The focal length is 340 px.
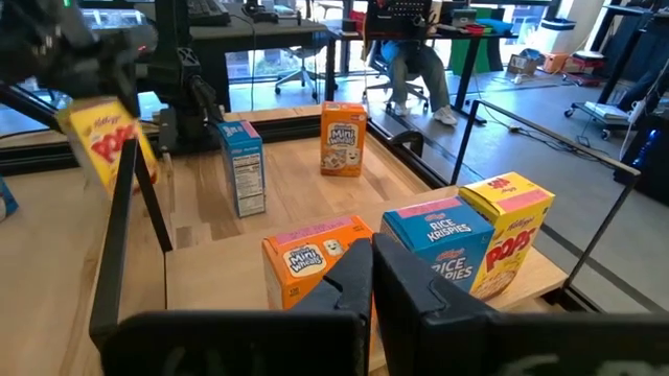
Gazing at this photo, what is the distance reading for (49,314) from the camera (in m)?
0.349

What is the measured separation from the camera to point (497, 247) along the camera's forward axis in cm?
27.8

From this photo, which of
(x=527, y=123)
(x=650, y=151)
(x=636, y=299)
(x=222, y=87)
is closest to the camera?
(x=527, y=123)

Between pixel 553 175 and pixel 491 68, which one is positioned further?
pixel 491 68

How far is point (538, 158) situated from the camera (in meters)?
2.694

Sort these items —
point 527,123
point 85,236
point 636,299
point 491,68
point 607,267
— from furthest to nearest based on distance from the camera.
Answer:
1. point 491,68
2. point 607,267
3. point 636,299
4. point 85,236
5. point 527,123

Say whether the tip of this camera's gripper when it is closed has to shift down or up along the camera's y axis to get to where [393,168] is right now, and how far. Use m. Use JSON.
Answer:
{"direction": "up", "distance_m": 0.056}

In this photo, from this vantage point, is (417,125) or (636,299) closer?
(636,299)

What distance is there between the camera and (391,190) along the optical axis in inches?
22.88

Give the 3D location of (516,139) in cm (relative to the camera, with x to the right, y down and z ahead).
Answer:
(154.6, -43.3, 296.6)

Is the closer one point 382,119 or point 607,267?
point 607,267

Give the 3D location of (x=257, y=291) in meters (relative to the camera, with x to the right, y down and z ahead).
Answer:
(-0.082, 0.102, 0.336)

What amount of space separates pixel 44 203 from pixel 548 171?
111.75 inches

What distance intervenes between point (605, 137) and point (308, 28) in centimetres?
310.9

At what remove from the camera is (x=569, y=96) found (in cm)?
393.9

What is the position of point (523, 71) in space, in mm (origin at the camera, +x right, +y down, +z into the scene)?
(2409, -1548, 4454)

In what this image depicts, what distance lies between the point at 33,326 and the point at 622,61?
4281 mm

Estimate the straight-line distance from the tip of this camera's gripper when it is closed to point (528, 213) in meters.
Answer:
0.221

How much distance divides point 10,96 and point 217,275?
45.2 centimetres

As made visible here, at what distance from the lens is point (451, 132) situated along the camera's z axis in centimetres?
304.5

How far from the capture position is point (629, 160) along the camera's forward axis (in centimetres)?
243.6

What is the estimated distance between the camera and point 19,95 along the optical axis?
50.7 cm

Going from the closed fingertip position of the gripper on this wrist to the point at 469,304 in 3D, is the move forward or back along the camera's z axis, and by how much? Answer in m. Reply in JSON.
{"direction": "back", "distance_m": 0.047}

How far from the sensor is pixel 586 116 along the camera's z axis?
3.421m

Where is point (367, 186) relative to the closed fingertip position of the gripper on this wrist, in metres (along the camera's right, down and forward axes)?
(0.036, -0.022, 0.477)

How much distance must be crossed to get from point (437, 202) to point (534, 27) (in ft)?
18.311

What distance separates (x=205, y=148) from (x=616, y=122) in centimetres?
366.7
